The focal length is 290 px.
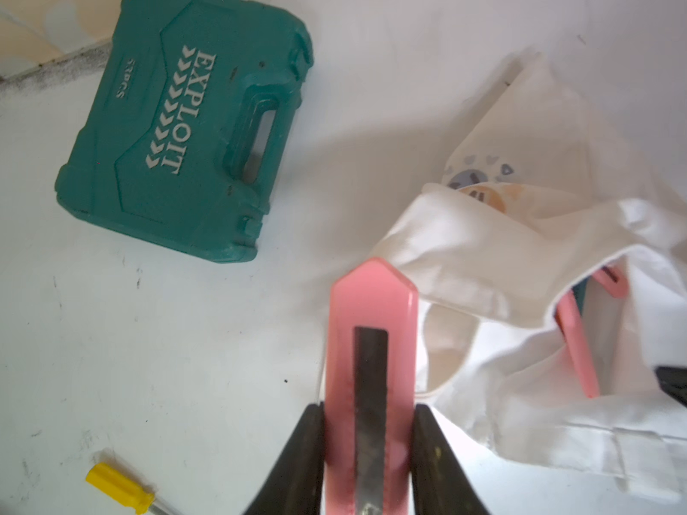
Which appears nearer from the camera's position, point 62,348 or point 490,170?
point 490,170

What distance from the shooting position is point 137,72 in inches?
11.74

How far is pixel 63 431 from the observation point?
336 millimetres

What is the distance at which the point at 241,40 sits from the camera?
288 millimetres

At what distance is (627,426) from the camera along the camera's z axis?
0.540 feet

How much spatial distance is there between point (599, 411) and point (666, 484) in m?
0.04

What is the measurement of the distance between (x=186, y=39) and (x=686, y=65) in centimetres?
53.2

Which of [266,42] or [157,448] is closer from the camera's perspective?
[266,42]

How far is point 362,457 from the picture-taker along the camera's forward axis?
8.2cm

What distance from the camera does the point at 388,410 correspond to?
0.08 m

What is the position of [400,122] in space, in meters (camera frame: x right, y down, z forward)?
(0.065, -0.141, 0.316)

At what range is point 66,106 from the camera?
0.37 m

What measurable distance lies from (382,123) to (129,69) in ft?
0.84

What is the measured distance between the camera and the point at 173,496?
316 millimetres

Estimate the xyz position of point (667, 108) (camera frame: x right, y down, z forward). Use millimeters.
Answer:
(354, -152, 282)

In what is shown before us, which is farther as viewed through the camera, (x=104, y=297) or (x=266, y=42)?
(x=104, y=297)

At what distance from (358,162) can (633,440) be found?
0.994 feet

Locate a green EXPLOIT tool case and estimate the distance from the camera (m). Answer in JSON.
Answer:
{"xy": [180, 134], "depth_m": 0.289}
